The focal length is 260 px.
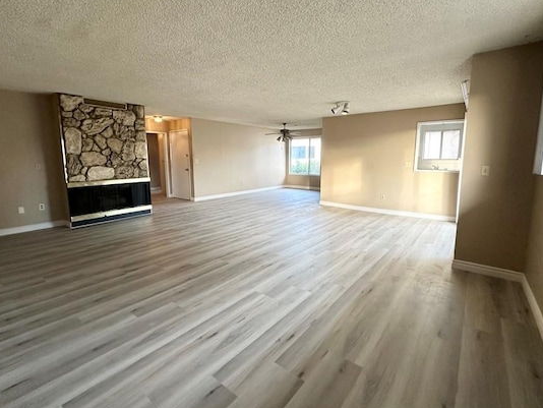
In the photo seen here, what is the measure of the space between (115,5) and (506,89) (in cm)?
379

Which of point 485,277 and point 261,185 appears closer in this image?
point 485,277

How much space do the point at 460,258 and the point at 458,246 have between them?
0.49ft

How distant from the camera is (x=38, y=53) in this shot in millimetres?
2756

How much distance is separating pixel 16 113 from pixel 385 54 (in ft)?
19.7

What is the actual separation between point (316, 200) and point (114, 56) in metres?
6.14

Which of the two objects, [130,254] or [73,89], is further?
[73,89]

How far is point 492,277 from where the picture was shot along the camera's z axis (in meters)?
3.02

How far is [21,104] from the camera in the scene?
4508 millimetres

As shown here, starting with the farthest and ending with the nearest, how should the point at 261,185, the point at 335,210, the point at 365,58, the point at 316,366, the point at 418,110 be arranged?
the point at 261,185 → the point at 335,210 → the point at 418,110 → the point at 365,58 → the point at 316,366

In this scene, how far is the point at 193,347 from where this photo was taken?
6.20 feet

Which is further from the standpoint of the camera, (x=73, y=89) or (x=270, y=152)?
(x=270, y=152)

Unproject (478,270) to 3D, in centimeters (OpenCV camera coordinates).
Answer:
(242, 76, 311)

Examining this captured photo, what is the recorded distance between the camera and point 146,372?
5.46ft

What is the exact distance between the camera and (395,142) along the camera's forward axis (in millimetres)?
6041

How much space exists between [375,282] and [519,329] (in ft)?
3.67

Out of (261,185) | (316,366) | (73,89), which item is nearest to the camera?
(316,366)

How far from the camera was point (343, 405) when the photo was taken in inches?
57.5

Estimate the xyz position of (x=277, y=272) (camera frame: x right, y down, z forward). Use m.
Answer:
(0.06, 0.79, 3.09)

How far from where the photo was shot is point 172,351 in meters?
1.85

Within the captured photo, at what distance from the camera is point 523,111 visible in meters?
2.68

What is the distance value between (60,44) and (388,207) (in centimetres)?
648

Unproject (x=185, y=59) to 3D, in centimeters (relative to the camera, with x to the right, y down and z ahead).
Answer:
(-100, -169, 294)
